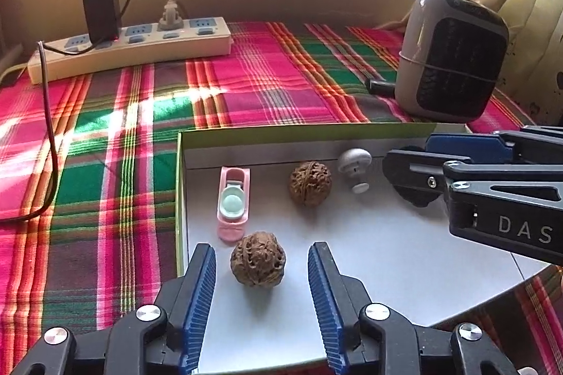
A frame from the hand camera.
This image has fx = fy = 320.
The distance separating the power strip at x=138, y=45 and the dark walnut at x=259, y=259 is roughly 29 cm.
Given the power strip at x=138, y=45 and the dark walnut at x=259, y=259, the farther one from the lens is the power strip.
The width across the dark walnut at x=259, y=259 works out to 3 cm.
